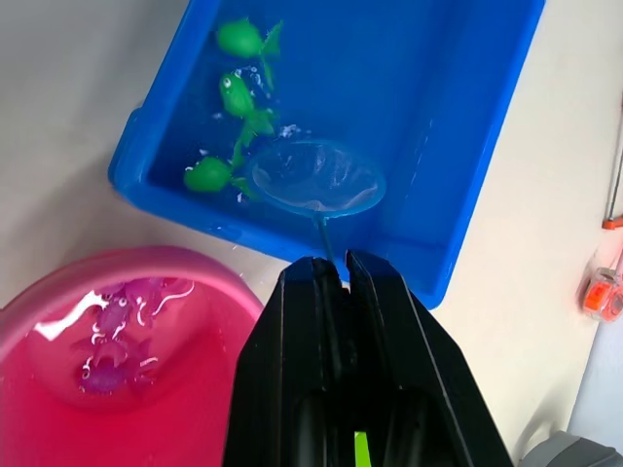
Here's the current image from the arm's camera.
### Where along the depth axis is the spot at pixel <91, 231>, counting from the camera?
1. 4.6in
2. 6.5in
2

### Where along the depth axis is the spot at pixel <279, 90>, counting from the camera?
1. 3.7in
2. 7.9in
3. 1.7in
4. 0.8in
2

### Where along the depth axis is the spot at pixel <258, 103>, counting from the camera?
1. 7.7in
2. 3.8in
1

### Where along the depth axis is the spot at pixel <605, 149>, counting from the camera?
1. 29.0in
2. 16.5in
2

